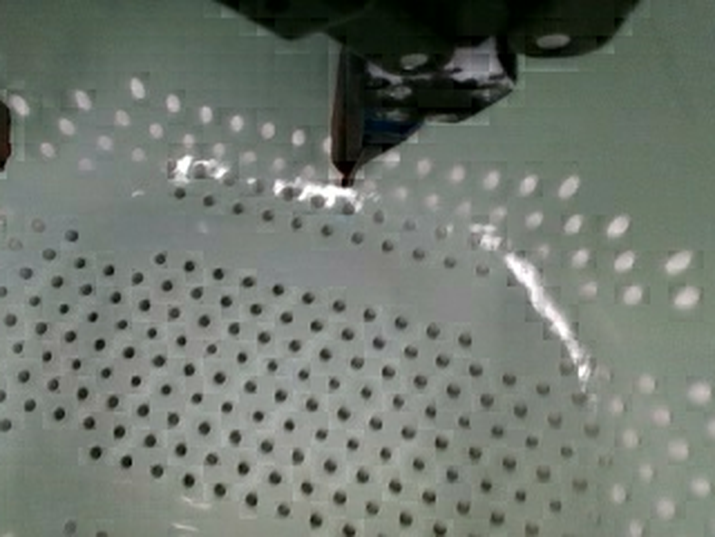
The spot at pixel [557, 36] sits 9.8 cm from the camera.
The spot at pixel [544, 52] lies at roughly 10.1 cm from the camera.
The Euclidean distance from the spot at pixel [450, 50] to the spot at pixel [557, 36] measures 1.5 cm.
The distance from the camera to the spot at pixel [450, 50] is 10.5 cm.
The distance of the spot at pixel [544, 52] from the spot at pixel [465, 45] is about 1.2 cm.
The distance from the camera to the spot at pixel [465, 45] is 10.7 cm.
